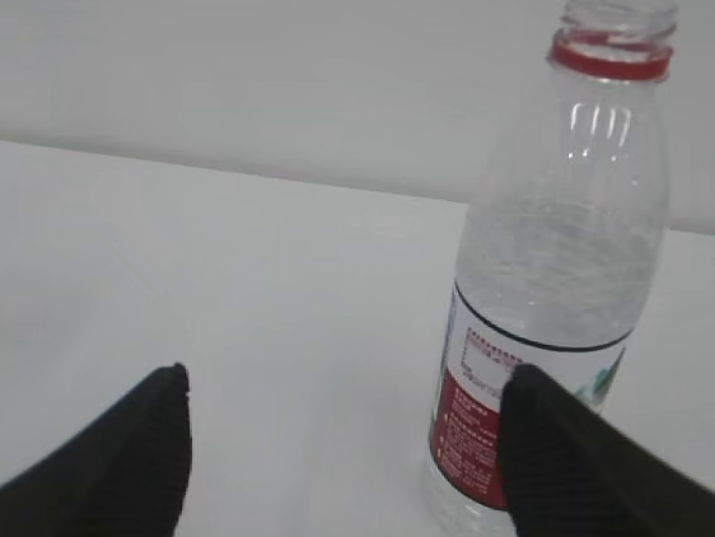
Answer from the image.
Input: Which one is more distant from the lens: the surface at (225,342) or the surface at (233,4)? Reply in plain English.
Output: Given the surface at (225,342) and the surface at (233,4), the farther one from the lens is the surface at (233,4).
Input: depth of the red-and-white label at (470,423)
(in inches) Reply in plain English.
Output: Looking through the camera, the red-and-white label at (470,423) is about 9.2 inches away.
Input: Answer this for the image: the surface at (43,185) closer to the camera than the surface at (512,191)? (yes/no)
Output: No
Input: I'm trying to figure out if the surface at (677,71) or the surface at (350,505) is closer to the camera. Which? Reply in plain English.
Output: Between the surface at (677,71) and the surface at (350,505), the one closer to the camera is the surface at (350,505).
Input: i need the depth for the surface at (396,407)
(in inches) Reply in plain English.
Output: The estimated depth of the surface at (396,407) from the camera is 13.1 inches.
